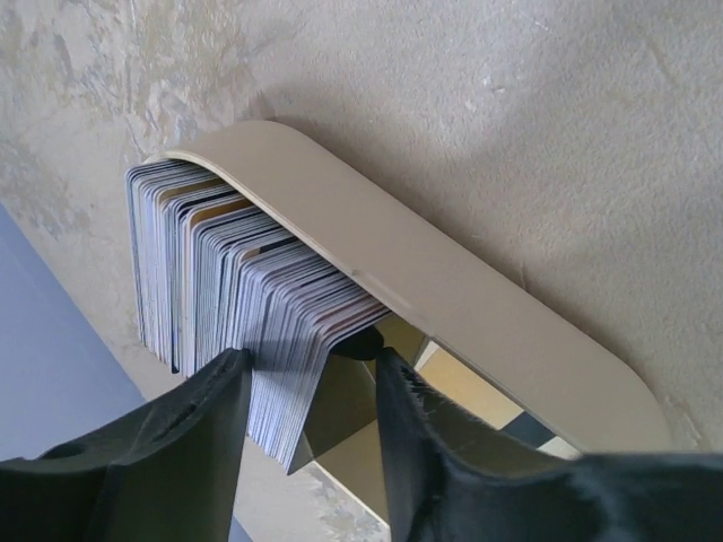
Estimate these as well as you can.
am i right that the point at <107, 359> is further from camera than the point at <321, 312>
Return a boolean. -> true
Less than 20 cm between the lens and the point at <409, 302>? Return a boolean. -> true
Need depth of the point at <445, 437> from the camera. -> ~8.0 cm
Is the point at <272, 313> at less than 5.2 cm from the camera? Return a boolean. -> false
